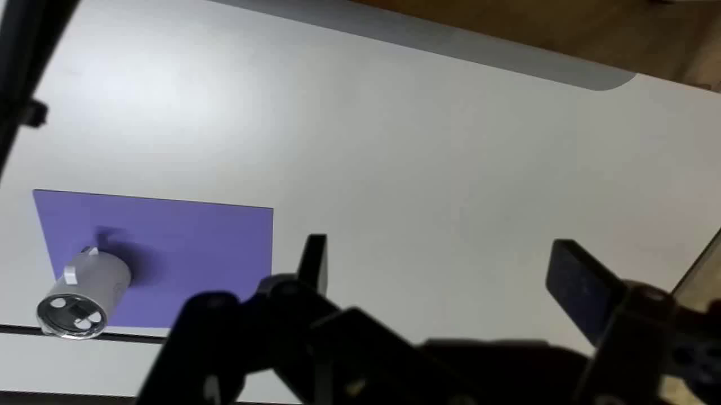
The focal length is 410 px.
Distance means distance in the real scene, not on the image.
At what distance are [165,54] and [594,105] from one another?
1.919 feet

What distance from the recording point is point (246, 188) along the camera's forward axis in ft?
1.975

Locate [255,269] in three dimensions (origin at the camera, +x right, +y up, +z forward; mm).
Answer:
(-175, -106, 676)

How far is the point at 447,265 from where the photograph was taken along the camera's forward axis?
724mm

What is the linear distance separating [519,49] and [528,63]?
2.6 centimetres

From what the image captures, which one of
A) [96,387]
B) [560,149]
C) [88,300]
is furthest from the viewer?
[96,387]

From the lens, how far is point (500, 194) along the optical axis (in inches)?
26.05

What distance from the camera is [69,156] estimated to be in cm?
54.6

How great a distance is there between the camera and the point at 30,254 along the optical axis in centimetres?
61.3

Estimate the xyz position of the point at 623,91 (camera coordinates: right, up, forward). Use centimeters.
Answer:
(37.5, 16.3, 59.5)

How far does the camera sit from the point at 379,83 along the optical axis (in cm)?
54.7

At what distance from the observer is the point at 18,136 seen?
0.524m

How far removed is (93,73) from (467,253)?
0.603 m

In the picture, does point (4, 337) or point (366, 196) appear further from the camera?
point (4, 337)

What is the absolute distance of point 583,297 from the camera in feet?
0.447

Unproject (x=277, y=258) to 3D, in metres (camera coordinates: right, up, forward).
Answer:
(-0.138, -0.088, 0.672)

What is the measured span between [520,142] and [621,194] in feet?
0.738

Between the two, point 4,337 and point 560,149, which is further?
point 4,337

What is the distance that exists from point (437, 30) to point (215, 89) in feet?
0.957

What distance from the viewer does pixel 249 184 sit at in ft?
1.966

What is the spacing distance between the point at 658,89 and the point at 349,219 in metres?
0.491

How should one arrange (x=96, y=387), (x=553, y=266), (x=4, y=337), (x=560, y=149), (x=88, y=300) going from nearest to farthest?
(x=553, y=266) < (x=88, y=300) < (x=560, y=149) < (x=4, y=337) < (x=96, y=387)
